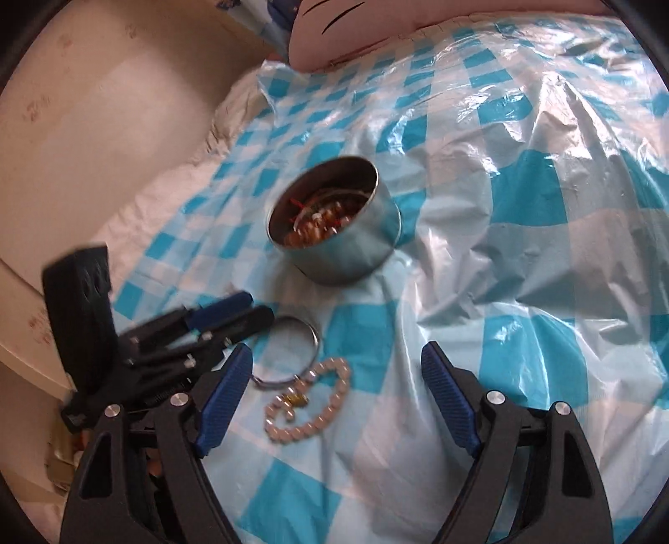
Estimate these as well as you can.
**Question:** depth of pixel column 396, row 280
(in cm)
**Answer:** Pixel column 396, row 280 sits about 16.2 centimeters away.

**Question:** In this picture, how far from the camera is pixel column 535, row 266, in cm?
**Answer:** Maybe 10.9 centimeters.

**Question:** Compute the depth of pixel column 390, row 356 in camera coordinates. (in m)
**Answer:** Maybe 0.132 meters.

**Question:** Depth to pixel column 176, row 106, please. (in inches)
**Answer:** Looks like 25.7 inches.

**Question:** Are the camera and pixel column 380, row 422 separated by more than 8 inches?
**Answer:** no

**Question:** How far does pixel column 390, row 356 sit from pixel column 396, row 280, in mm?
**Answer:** About 51 millimeters.

